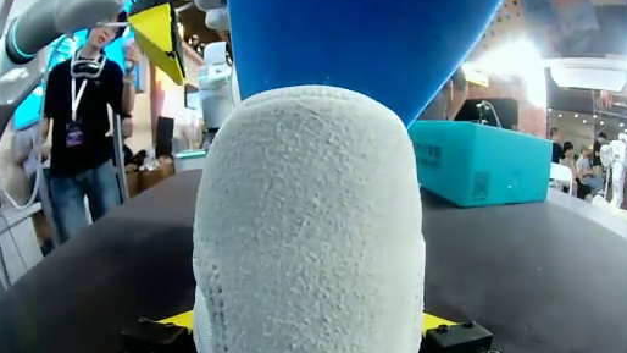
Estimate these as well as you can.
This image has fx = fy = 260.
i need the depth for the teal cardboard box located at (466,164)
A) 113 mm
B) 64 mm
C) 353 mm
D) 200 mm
C) 353 mm
